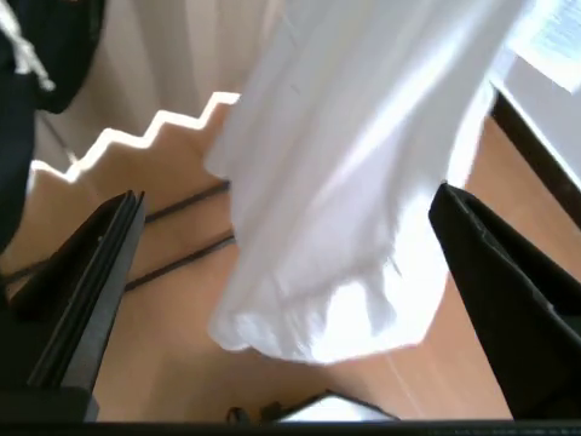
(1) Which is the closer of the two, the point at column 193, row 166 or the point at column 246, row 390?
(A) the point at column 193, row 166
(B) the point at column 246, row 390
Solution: B
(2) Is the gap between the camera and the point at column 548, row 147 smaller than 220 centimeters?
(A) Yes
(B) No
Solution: A
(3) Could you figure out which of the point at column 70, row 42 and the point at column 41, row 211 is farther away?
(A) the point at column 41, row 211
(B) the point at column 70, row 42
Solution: A
